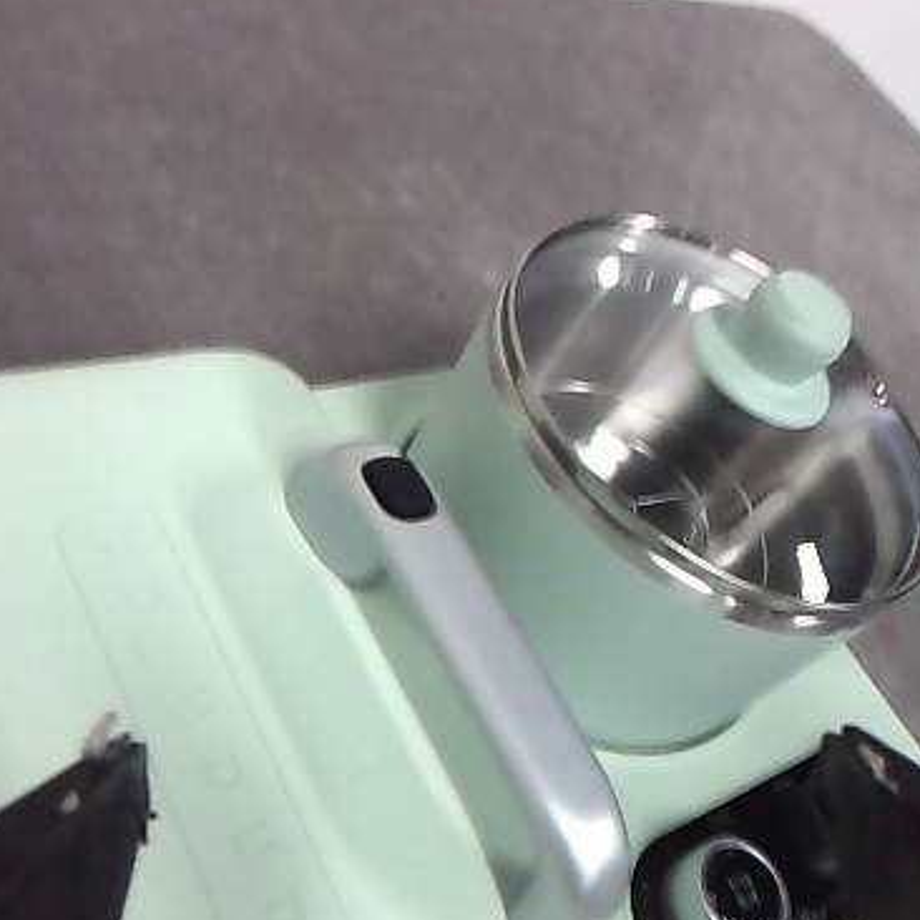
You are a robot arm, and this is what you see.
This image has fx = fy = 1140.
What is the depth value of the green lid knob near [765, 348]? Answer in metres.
around 0.326 metres
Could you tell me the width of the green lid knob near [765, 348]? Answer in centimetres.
around 3.6 centimetres
